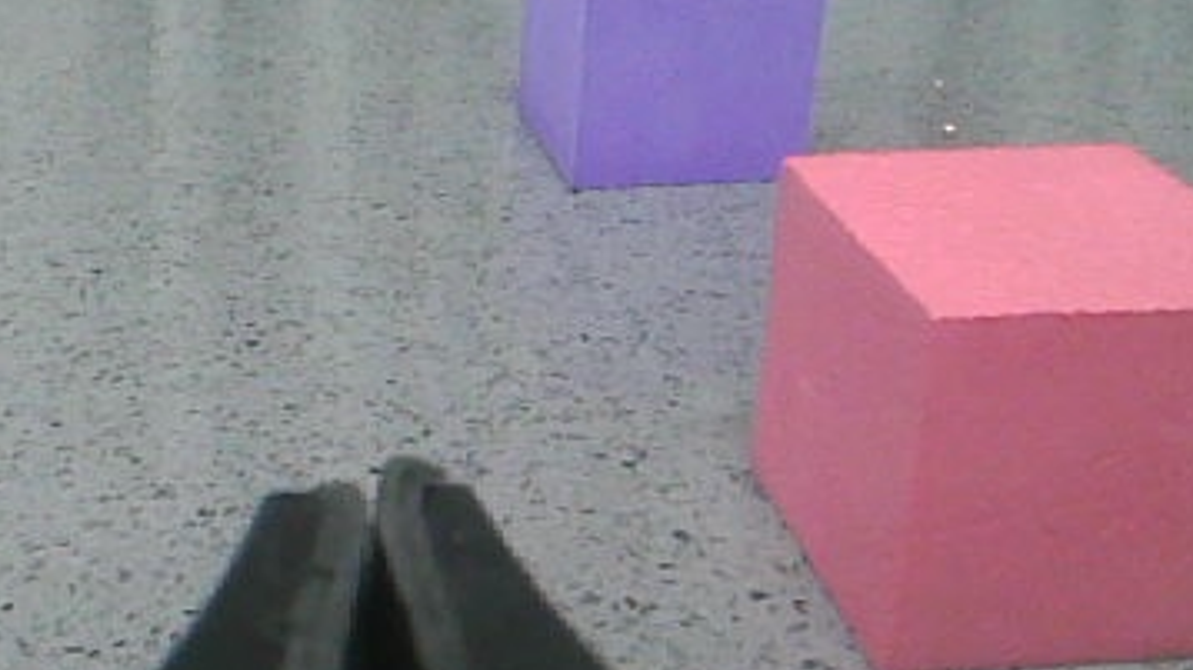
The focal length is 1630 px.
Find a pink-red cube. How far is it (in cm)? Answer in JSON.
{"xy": [1041, 398], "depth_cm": 22.2}
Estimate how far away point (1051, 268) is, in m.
0.229
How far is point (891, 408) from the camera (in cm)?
23.0
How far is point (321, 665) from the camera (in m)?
0.091
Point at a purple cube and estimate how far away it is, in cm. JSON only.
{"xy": [674, 35], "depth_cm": 39.3}
